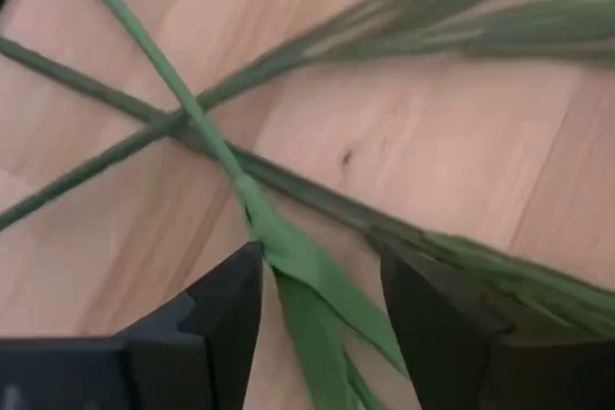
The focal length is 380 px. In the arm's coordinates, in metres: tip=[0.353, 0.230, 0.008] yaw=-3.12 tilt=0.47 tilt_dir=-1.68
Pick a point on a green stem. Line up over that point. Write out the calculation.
Green stem: at (299, 264)
Going straight down, the gripper lands at: (321, 261)
Error right in the image ≈ -0.006 m
Error up in the image ≈ -0.001 m
Image right, in the arm's axes = (cos(yaw), sin(yaw)) = (cos(-3.12), sin(-3.12)) = (-1.000, -0.022)
Image up, in the arm's axes = (-sin(yaw), cos(yaw)) = (0.022, -1.000)
Move = error right × image right + error up × image up = -0.006 × (-1.000, -0.022) + (-0.001) × (0.022, -1.000) = (0.006, 0.001) m
Goal = tip + move = (0.353, 0.230) + (0.006, 0.001) = (0.359, 0.231) m
Length of the move = √(0.006² + 0.001²) = 0.006 m
Already lined up (within 0.02 m)? 0.006 < 0.02, so yes
